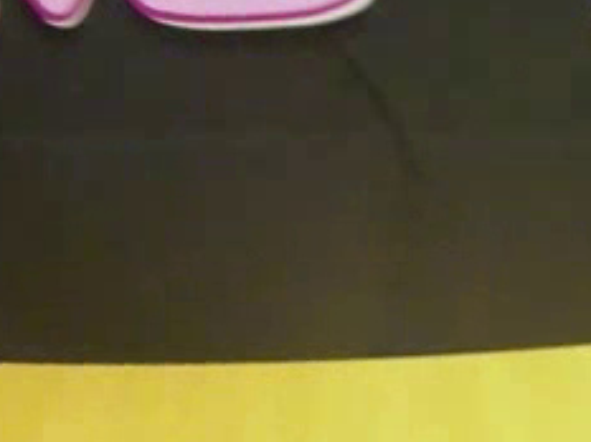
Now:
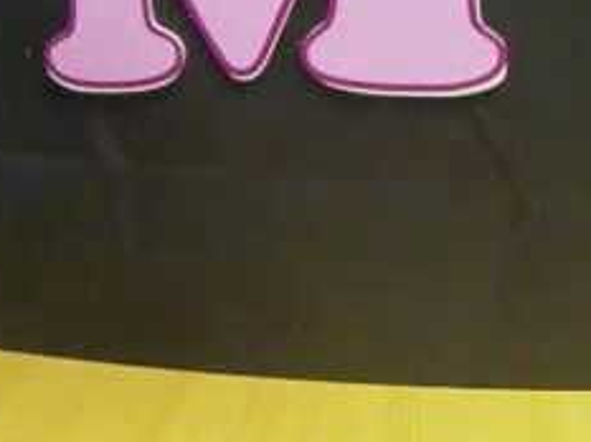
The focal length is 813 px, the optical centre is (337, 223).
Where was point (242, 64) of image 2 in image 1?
[60, 8]
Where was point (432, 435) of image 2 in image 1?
[333, 418]
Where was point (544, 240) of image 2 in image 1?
[436, 185]
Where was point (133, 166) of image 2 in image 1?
out of view
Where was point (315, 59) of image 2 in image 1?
out of view
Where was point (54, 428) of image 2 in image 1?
out of view
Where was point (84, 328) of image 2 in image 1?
out of view
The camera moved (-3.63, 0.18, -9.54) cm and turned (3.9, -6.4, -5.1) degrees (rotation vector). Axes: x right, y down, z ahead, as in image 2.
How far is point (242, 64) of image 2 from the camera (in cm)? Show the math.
In image 1: (60, 8)
Lens distortion: too large to triangulate
Estimated depth: about 60.9 cm
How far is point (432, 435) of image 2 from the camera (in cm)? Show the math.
In image 1: (333, 418)
Lens distortion: too large to triangulate
Estimated depth: about 69.6 cm
